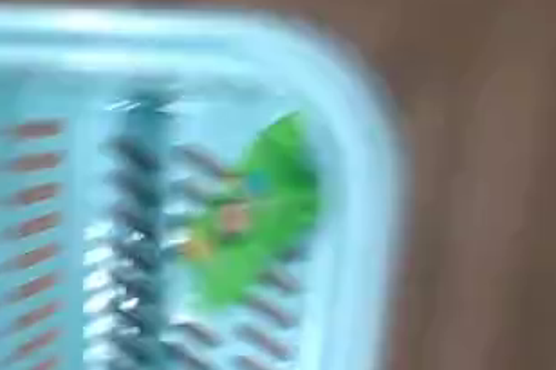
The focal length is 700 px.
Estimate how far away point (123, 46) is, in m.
0.247
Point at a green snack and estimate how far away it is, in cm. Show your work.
Location: (262, 213)
Edges: (200, 293), (306, 152)
Apparent span = sqrt((306 - 200)^2 + (293 - 152)^2) = 176 px
True span: about 10.6 cm
Depth = focal length * true span / apparent span = 700 * 10.6 / 176 = 42.2 cm
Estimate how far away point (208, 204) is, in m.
0.433
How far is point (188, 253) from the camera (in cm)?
44.7
